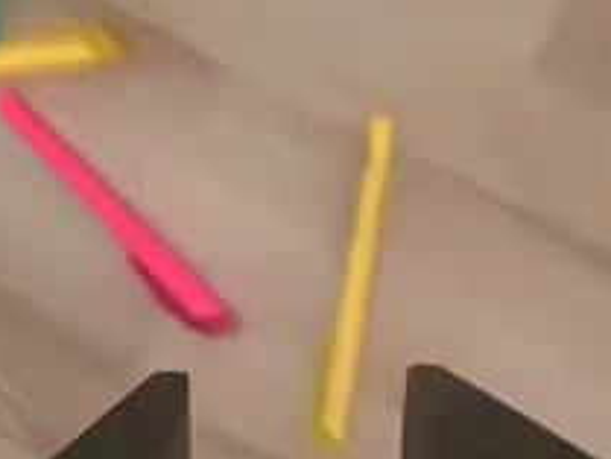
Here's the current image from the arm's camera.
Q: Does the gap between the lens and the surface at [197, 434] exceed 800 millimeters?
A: Nope
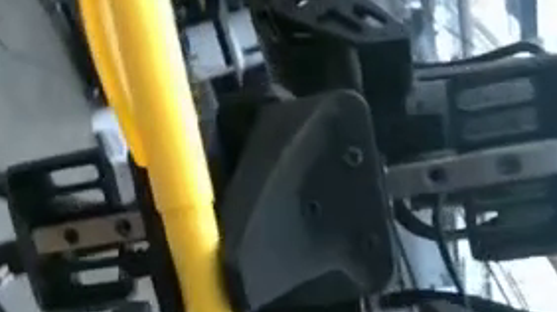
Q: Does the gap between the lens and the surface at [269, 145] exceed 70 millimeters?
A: Yep
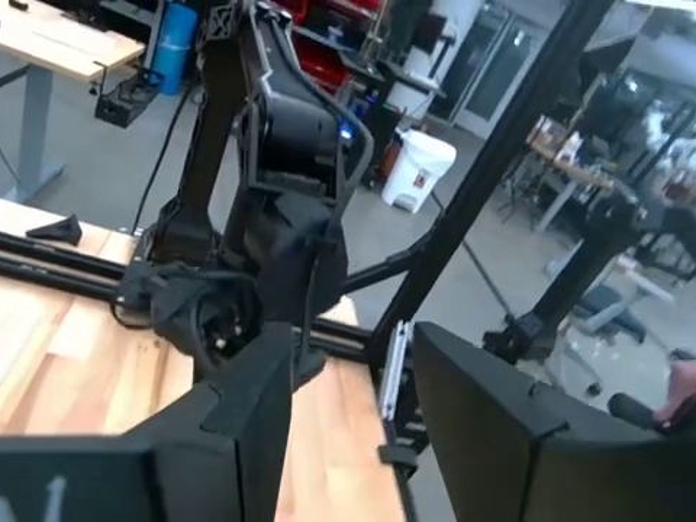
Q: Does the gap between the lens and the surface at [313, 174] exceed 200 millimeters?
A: Yep
